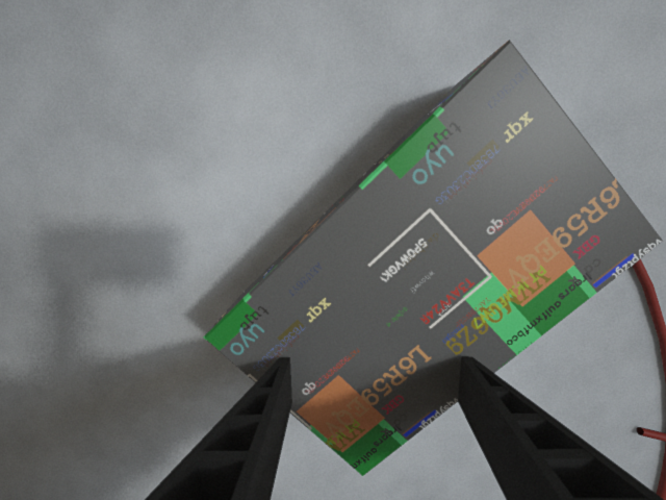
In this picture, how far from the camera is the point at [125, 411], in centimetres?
About 16.6 centimetres.

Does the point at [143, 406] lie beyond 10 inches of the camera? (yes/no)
No.

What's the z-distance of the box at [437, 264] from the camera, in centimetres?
About 9.9 centimetres.

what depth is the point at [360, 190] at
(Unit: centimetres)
The depth is 9.5 centimetres.

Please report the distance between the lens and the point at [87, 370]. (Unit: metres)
Depth: 0.161 metres.

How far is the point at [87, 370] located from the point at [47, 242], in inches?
The distance is about 2.5 inches.

